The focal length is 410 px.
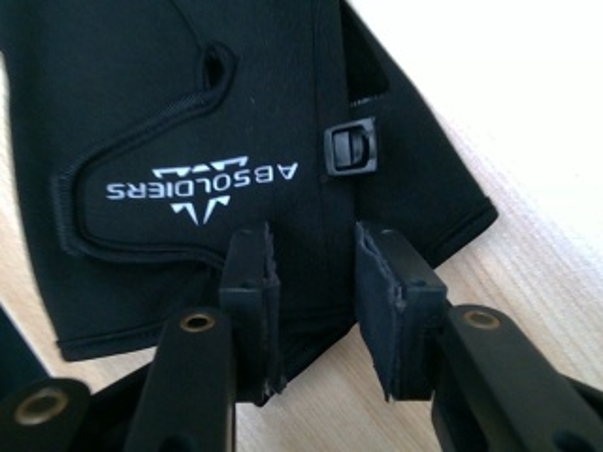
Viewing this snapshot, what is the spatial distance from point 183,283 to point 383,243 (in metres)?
0.052

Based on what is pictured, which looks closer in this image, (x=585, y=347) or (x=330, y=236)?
(x=330, y=236)

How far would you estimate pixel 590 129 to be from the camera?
0.121m

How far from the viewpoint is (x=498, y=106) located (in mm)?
124

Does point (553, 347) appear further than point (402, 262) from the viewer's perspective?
Yes

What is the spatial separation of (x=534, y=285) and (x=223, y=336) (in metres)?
0.099

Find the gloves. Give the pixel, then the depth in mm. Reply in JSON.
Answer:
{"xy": [238, 123], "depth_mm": 99}

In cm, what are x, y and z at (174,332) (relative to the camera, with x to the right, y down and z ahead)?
(-2.1, 1.7, 6.5)

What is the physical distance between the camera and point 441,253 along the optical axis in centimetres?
12.3

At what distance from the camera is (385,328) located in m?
0.078

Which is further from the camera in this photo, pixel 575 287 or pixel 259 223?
pixel 575 287

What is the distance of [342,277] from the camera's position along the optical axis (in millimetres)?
100

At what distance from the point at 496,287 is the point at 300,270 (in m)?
0.063

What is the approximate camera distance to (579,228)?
12.1 centimetres

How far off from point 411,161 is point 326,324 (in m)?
0.056

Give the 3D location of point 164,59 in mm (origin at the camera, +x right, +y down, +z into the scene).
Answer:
(-35, -43, 102)

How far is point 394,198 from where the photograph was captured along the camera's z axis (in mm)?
105

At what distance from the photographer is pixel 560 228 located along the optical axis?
122 millimetres
